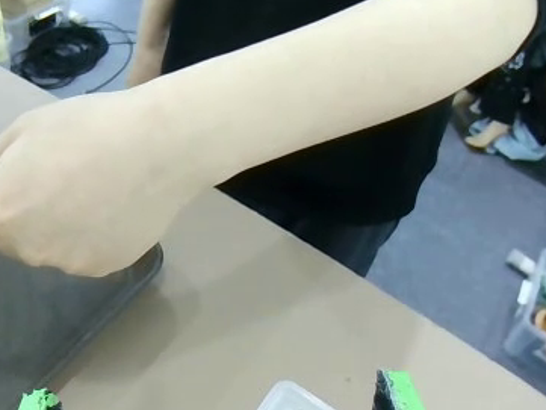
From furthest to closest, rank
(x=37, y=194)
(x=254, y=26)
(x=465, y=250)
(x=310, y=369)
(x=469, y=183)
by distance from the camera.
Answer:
1. (x=469, y=183)
2. (x=465, y=250)
3. (x=254, y=26)
4. (x=310, y=369)
5. (x=37, y=194)

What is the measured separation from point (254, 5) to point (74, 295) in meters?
0.30

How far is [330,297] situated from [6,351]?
0.26 metres

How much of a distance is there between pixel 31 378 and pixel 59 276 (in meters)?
0.09

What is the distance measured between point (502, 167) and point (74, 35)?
1.83 m

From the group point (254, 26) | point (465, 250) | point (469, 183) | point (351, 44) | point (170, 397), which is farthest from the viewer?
point (469, 183)

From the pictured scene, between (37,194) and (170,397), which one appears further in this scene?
(170,397)

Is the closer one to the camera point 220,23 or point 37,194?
point 37,194

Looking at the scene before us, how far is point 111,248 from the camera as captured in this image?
0.24 meters

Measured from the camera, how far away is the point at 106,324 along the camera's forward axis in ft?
1.22

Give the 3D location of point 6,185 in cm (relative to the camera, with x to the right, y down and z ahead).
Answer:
(-11.3, -1.1, 21.7)

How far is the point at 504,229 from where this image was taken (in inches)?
74.21

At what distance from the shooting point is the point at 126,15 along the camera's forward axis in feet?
7.72

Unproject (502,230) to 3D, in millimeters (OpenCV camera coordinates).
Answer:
(837, 76, 1883)

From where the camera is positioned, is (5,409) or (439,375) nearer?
(5,409)

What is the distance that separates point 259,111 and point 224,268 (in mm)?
229

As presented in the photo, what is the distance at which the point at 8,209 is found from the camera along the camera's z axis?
217 mm

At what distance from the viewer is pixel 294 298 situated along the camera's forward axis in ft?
1.47

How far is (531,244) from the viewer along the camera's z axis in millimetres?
1863

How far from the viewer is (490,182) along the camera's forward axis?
205.0cm

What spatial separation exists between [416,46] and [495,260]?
5.434 ft

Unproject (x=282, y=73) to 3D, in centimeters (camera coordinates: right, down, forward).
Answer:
(0.5, -6.1, 25.2)

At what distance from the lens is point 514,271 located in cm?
175.4
